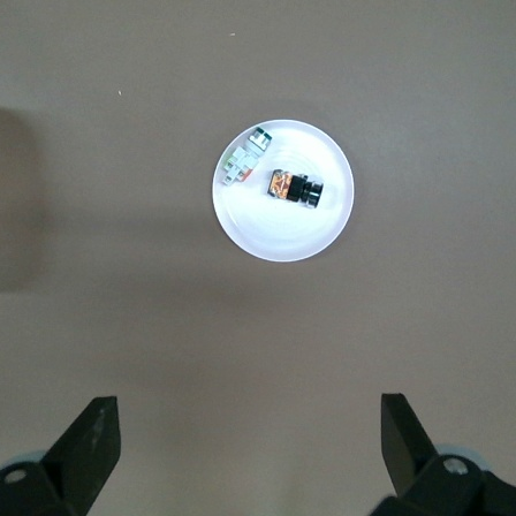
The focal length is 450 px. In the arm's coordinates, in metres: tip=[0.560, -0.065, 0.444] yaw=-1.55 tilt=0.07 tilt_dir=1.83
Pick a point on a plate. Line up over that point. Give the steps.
Plate: at (280, 230)
Going straight down, the gripper lands at: (289, 241)
Error right in the picture ≈ -0.013 m
Error up in the picture ≈ 0.015 m
Picture right, in the arm's axes = (cos(yaw), sin(yaw)) = (cos(-1.55), sin(-1.55)) = (0.021, -1.000)
Picture up, in the arm's axes = (-sin(yaw), cos(yaw)) = (1.000, 0.021)
Move = error right · picture right + error up · picture up = -0.013 · (0.021, -1.000) + 0.015 · (1.000, 0.021) = (0.015, 0.013) m
Goal = tip + move = (0.560, -0.065) + (0.015, 0.013) = (0.575, -0.052) m
Distance to move = √(0.015² + 0.013²) = 0.01985 m
Lined up already (within 0.02 m)? 0.01985 < 0.02, so yes
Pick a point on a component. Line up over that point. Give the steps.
Component: at (238, 165)
Going straight down, the gripper lands at: (289, 241)
Error right in the picture ≈ -0.062 m
Error up in the picture ≈ 0.102 m
Picture right, in the arm's axes = (cos(yaw), sin(yaw)) = (cos(-1.55), sin(-1.55)) = (0.021, -1.000)
Picture up, in the arm's axes = (-sin(yaw), cos(yaw)) = (1.000, 0.021)
Move = error right · picture right + error up · picture up = -0.062 · (0.021, -1.000) + 0.102 · (1.000, 0.021) = (0.101, 0.064) m
Goal = tip + move = (0.560, -0.065) + (0.101, 0.064) = (0.661, -0.001) m
Distance to move = √(0.101² + 0.064²) = 0.120 m
Lined up already (within 0.02 m)? 0.120 ≥ 0.02, so no
